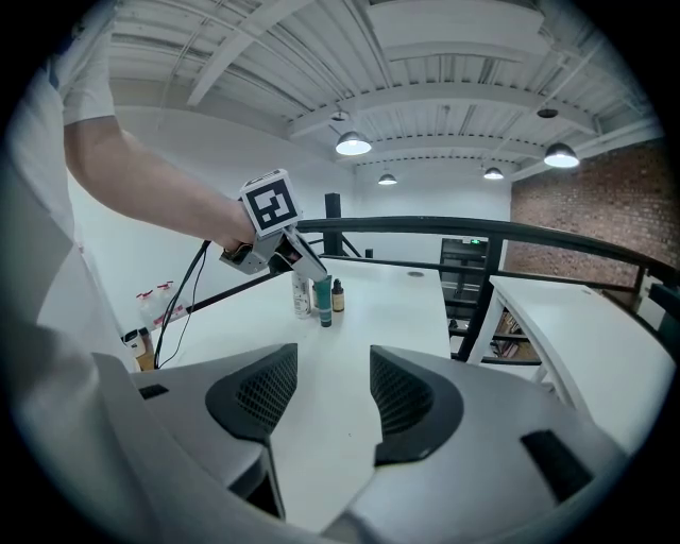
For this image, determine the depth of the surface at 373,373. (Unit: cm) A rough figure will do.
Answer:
10 cm or so.
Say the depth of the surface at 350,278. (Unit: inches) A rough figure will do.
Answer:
Approximately 23 in.
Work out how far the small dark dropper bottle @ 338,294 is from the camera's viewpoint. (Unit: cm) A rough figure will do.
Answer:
Roughly 37 cm.
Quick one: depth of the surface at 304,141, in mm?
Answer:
Somewhere near 3058 mm.
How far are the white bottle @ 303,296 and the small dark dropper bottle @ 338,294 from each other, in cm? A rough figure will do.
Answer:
~8 cm
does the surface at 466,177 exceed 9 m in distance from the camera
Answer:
No.
